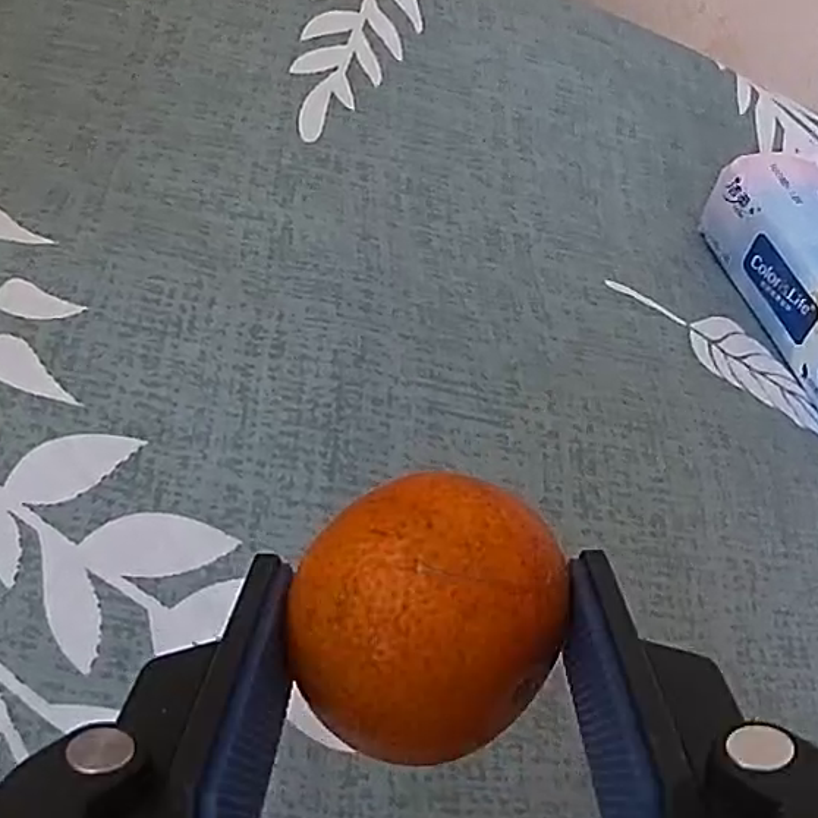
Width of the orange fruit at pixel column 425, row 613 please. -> 3.3 cm
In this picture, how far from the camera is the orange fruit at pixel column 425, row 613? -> 10.2 cm
